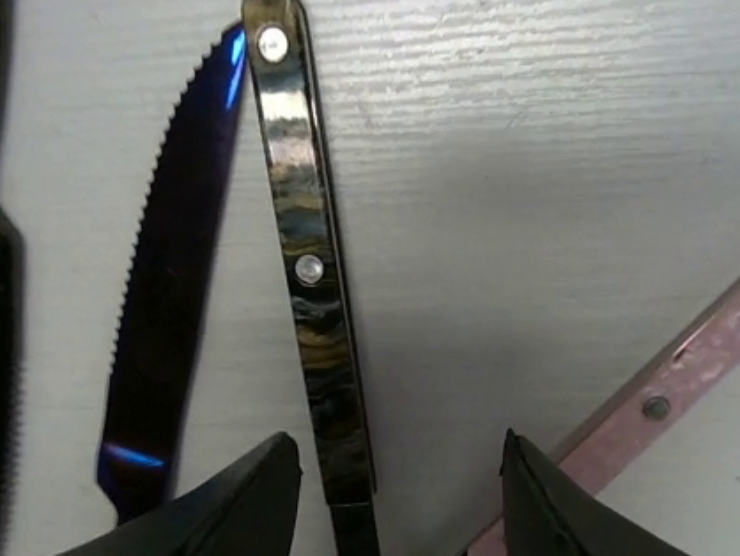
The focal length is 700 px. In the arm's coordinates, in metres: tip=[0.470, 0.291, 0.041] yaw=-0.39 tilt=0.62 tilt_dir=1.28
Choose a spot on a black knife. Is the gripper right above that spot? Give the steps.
Black knife: pixel (170, 273)
Where the gripper would land: (409, 417)
Offset right in the picture ≈ -0.055 m
Offset up in the picture ≈ 0.035 m
Picture right, in the arm's axes = (cos(yaw), sin(yaw)) = (cos(-0.39), sin(-0.39)) = (0.925, -0.380)
Picture up, in the arm's axes = (-sin(yaw), cos(yaw)) = (0.380, 0.925)
Move = offset right × picture right + offset up × picture up = -0.055 × (0.925, -0.380) + 0.035 × (0.380, 0.925) = (-0.038, 0.053) m
New position = tip + move = (0.470, 0.291) + (-0.038, 0.053) = (0.432, 0.344) m
Distance to move = √((-0.038)² + 0.053²) = 0.065 m
Lined up (within 0.02 m)? 0.065 ≥ 0.02, so no
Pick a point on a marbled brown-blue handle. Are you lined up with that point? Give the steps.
Marbled brown-blue handle: pixel (280, 57)
Where the gripper would land: (409, 417)
Offset right in the picture ≈ -0.026 m
Offset up in the picture ≈ 0.080 m
Picture right, in the arm's axes = (cos(yaw), sin(yaw)) = (cos(-0.39), sin(-0.39)) = (0.925, -0.380)
Picture up, in the arm's axes = (-sin(yaw), cos(yaw)) = (0.380, 0.925)
Move = offset right × picture right + offset up × picture up = -0.026 × (0.925, -0.380) + 0.080 × (0.380, 0.925) = (0.006, 0.084) m
New position = tip + move = (0.470, 0.291) + (0.006, 0.084) = (0.476, 0.375) m
Distance to move = √(0.006² + 0.084²) = 0.084 m
Lined up (within 0.02 m)? 0.084 ≥ 0.02, so no
